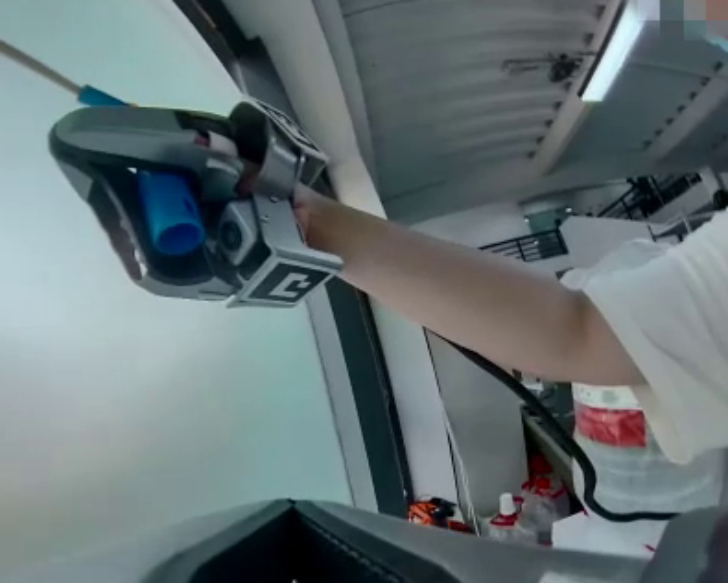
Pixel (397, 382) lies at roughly 151.5 cm from the camera.
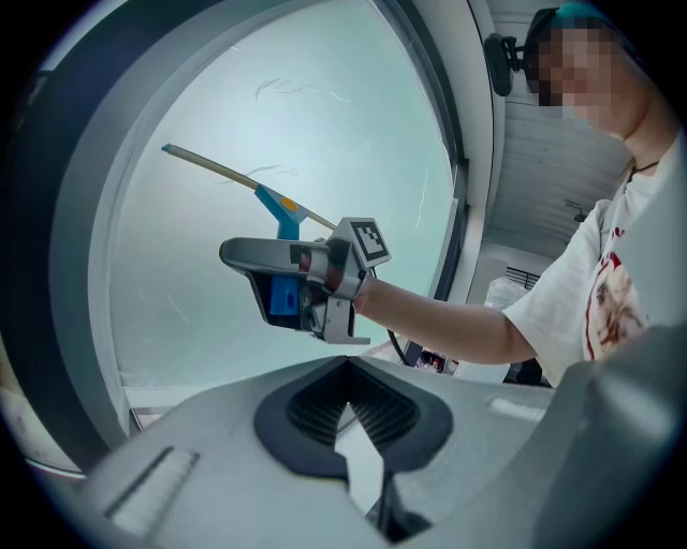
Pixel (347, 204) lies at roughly 33.0 cm from the camera.
